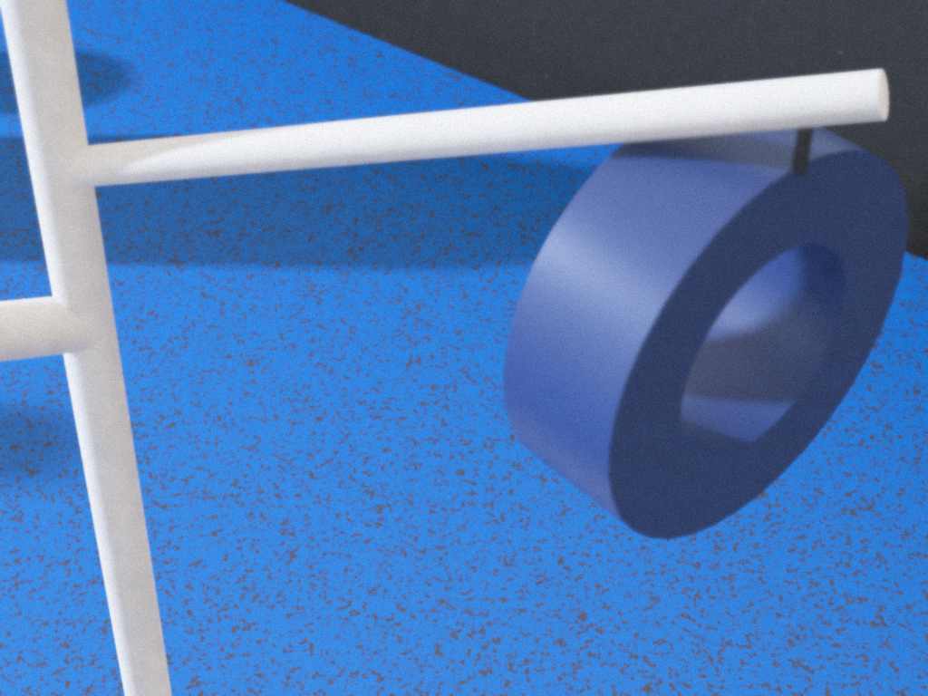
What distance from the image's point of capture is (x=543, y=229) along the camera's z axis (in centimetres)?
75.1

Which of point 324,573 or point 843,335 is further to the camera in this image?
point 324,573

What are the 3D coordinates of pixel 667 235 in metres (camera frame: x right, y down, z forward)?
(0.024, -0.013, 0.200)

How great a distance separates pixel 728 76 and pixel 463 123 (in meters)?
0.631

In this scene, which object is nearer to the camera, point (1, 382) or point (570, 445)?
point (570, 445)

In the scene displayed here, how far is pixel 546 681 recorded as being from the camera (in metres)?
0.556

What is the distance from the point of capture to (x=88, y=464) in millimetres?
276

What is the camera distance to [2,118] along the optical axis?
2.678 ft

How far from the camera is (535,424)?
8.54 inches

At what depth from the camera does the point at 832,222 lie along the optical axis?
215 mm

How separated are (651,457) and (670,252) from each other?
2.9cm

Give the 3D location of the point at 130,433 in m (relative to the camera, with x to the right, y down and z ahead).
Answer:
(-0.054, 0.014, 0.276)

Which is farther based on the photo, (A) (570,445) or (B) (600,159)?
(B) (600,159)

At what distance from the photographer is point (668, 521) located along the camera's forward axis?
226 mm

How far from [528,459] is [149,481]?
141 mm

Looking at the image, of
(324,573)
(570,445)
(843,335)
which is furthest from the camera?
(324,573)

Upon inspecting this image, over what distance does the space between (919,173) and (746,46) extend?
0.101 m

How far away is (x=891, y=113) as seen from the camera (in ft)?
2.546

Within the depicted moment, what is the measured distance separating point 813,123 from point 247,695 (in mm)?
396

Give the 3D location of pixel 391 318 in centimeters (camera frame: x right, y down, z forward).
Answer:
(-3.0, -1.2, 70.2)

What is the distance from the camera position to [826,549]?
0.604 metres

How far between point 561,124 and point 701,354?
50 millimetres

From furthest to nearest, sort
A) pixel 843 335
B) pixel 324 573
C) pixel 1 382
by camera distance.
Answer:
pixel 1 382
pixel 324 573
pixel 843 335
